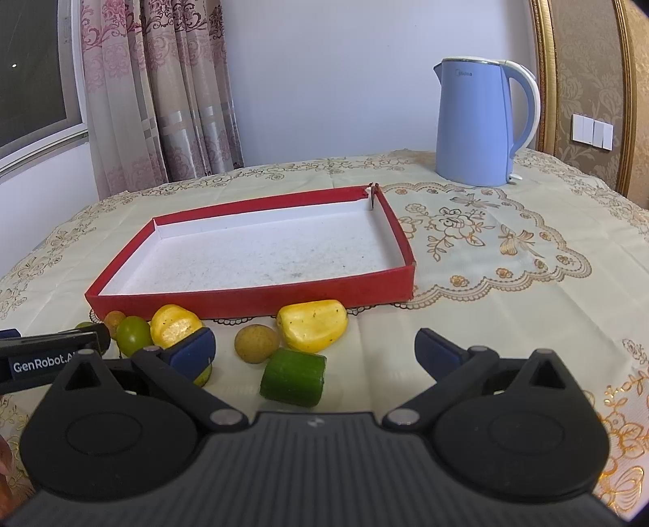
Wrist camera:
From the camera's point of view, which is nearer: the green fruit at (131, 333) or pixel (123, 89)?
The green fruit at (131, 333)
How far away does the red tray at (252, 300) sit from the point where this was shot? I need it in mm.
231 mm
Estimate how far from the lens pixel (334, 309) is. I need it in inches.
8.6 in
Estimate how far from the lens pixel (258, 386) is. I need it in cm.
18.7 cm
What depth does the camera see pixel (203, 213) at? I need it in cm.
39.4 cm
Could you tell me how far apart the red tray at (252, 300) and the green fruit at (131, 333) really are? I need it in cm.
10.4 cm
